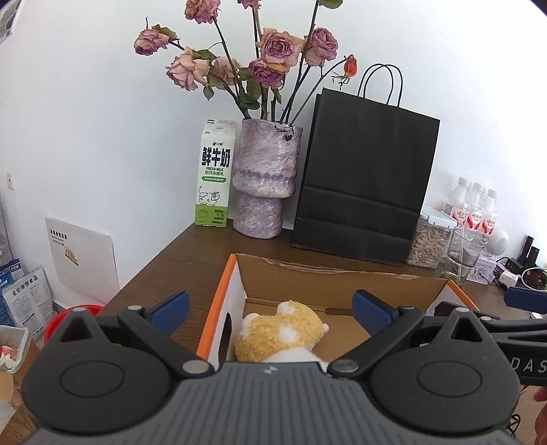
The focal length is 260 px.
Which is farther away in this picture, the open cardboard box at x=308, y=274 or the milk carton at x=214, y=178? the milk carton
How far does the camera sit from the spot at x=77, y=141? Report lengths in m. 0.634 metres
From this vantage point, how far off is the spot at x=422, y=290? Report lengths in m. 0.330 metres
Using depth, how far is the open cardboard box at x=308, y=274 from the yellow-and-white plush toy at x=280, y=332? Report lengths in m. 0.120 metres
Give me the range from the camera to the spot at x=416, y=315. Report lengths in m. 0.085 metres
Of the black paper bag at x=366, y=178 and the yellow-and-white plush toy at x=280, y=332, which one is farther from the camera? the black paper bag
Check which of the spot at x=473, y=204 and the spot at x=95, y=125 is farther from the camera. the spot at x=95, y=125
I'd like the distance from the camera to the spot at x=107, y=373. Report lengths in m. 0.047 metres
